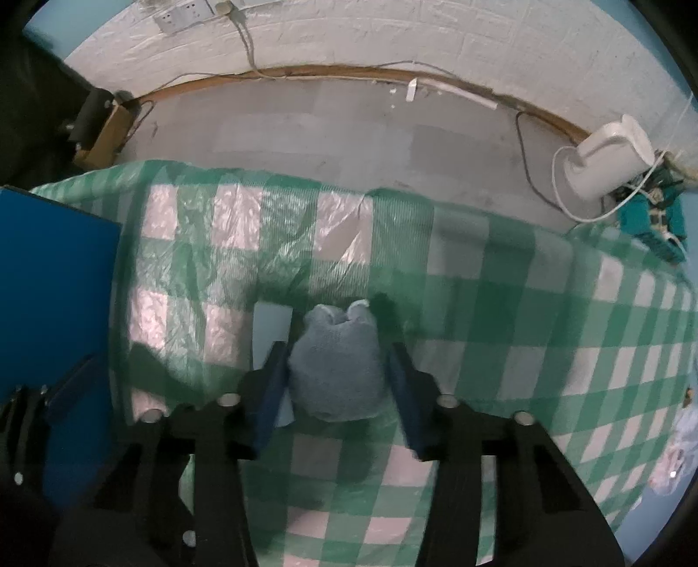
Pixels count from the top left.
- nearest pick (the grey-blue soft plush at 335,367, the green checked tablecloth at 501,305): The grey-blue soft plush.
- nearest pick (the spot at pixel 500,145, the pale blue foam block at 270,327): The pale blue foam block at 270,327.
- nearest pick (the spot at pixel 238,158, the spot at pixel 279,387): The spot at pixel 279,387.
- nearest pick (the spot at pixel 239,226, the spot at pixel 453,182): The spot at pixel 239,226.
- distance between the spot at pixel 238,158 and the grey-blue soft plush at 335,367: 61 cm.
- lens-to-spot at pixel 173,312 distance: 14 cm.
